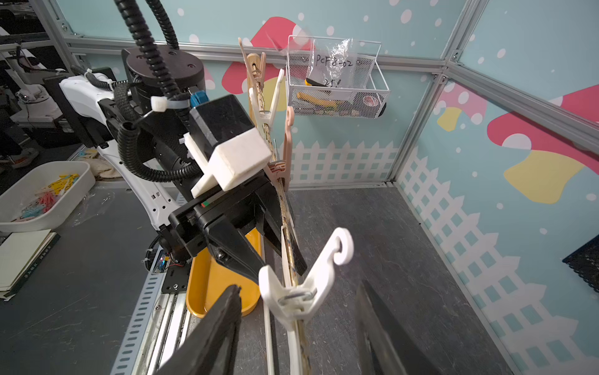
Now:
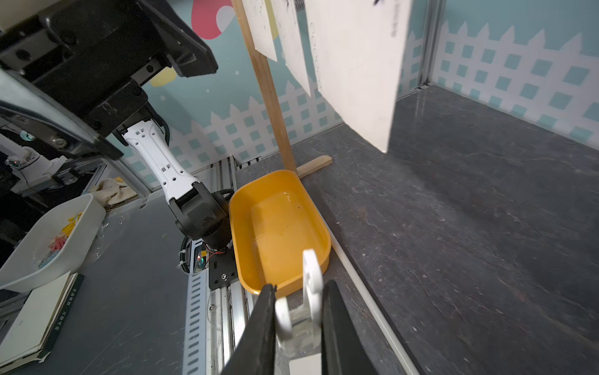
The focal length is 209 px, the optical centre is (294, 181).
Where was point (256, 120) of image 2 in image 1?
hidden
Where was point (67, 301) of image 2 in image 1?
[41, 255]
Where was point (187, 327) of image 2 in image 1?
[133, 316]
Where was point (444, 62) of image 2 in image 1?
[407, 174]
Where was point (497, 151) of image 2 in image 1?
[406, 267]
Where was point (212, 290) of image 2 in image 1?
[163, 293]
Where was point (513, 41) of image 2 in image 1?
[448, 191]
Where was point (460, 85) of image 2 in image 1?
[412, 196]
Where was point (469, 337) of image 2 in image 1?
out of view
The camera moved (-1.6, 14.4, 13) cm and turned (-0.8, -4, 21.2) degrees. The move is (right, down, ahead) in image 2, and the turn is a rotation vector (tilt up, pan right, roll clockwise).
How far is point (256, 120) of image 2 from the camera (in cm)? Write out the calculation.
Same point in image 1: hidden, so can't triangulate
Depth ≈ 65.9 cm
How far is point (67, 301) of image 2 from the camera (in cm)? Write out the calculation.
Same point in image 1: (41, 255)
Lens distortion: small, but non-square pixels can throw off triangulation
Depth ≈ 45.0 cm
